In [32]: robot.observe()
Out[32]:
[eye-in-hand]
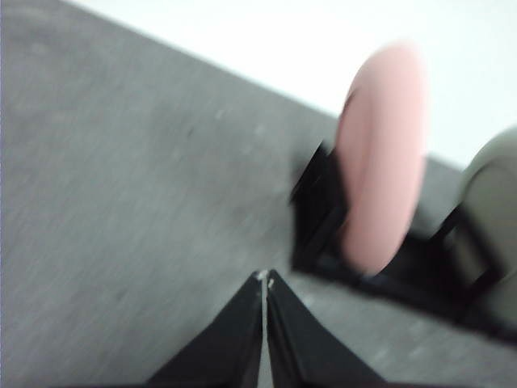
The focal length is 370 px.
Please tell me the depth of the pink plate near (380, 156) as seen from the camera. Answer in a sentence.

Looking through the camera, the pink plate near (380, 156) is about 26.5cm away.

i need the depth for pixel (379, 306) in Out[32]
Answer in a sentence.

The depth of pixel (379, 306) in Out[32] is 35.8cm.

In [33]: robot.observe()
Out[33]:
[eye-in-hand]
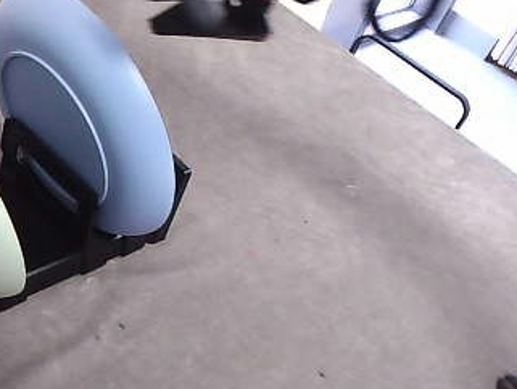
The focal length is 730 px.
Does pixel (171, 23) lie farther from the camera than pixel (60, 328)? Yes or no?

No.

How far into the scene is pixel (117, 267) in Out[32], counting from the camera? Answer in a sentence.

Pixel (117, 267) in Out[32] is at a depth of 27.1cm.

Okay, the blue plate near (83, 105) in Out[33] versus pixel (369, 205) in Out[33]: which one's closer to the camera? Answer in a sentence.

From the camera's viewpoint, the closer of the blue plate near (83, 105) in Out[33] and pixel (369, 205) in Out[33] is the blue plate near (83, 105) in Out[33].

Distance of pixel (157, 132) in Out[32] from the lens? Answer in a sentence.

Pixel (157, 132) in Out[32] appears at a camera distance of 43.9cm.

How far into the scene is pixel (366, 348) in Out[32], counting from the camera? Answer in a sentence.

Pixel (366, 348) in Out[32] lies at roughly 31.0cm from the camera.

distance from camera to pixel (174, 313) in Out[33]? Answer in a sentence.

The distance between the lens and pixel (174, 313) in Out[33] is 57.6cm.

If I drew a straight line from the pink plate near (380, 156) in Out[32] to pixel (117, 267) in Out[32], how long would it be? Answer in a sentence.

Taking depth into account, the pink plate near (380, 156) in Out[32] and pixel (117, 267) in Out[32] are 20.8cm apart.

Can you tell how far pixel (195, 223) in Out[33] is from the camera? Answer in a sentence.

The distance from the camera to pixel (195, 223) in Out[33] comes out to 67.2cm.

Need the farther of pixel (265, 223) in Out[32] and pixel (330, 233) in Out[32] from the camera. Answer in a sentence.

Between pixel (265, 223) in Out[32] and pixel (330, 233) in Out[32], the object deeper in the scene is pixel (265, 223) in Out[32].

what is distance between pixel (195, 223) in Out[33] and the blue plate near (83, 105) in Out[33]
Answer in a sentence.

distance from pixel (195, 223) in Out[33] to the blue plate near (83, 105) in Out[33] is roughly 22.6cm

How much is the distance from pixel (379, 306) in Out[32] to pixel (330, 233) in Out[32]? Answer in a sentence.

The vector from pixel (379, 306) in Out[32] to pixel (330, 233) in Out[32] has a length of 10.1cm.

